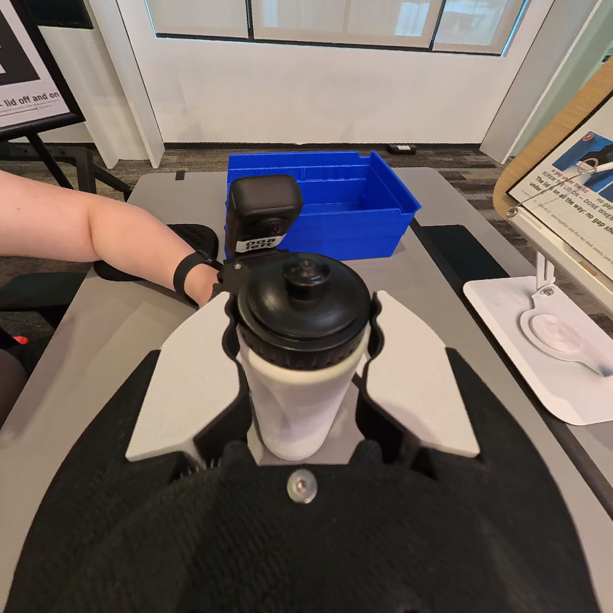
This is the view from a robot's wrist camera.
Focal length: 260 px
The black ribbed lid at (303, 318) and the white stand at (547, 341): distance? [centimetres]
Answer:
Best guess: 40.7 centimeters.
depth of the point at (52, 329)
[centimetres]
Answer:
Roughly 113.5 centimeters.
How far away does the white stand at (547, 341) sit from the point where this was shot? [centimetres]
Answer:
About 34.8 centimeters from the camera.
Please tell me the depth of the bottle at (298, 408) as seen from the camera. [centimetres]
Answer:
It's about 14.3 centimeters away.
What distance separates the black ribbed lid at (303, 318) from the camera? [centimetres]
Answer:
I'd estimate 11.0 centimeters.
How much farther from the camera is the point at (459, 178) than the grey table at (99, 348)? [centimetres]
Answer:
Something like 211.0 centimeters.
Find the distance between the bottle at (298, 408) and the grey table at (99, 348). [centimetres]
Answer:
Roughly 31.4 centimeters.
